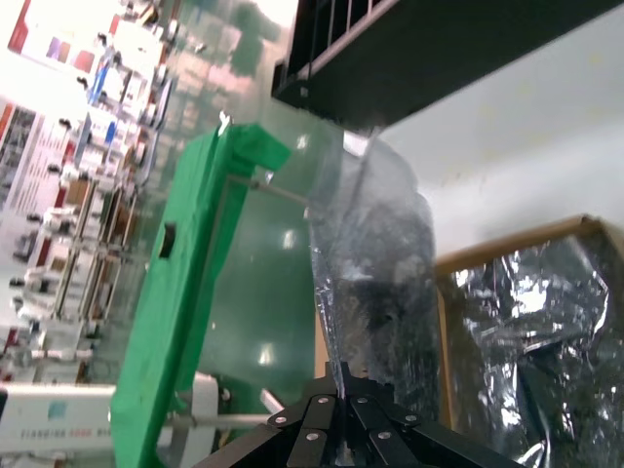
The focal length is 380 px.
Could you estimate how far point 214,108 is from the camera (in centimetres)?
444.7

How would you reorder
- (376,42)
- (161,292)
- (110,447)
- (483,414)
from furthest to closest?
(110,447)
(161,292)
(376,42)
(483,414)

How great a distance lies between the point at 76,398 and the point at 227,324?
37.71 inches

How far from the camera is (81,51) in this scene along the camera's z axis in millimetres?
6672

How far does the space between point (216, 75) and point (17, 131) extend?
4094 mm

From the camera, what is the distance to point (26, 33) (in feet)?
20.728

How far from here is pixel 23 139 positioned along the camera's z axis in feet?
20.806

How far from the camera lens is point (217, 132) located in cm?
125.3

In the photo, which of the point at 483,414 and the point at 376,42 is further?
the point at 376,42

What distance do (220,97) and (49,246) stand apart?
14.709 feet

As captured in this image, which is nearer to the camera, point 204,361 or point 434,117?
point 434,117

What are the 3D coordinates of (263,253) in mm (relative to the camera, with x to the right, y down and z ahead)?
(-303, 141, 2494)

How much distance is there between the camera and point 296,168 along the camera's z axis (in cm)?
244.5

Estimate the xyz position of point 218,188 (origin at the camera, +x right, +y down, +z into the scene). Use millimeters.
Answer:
(-287, -137, 1200)

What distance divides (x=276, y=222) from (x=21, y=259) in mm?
5996

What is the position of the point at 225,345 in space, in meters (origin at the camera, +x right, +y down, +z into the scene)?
(-0.572, 0.766, 2.580)

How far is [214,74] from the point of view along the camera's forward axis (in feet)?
15.583

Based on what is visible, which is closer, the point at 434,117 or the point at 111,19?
the point at 434,117

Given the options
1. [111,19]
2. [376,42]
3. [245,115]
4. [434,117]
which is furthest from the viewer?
[111,19]

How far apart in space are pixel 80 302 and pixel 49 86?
3.751m

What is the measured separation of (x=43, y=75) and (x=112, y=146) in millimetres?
1525

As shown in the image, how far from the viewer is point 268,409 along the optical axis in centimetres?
187.1

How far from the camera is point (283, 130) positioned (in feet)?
9.032
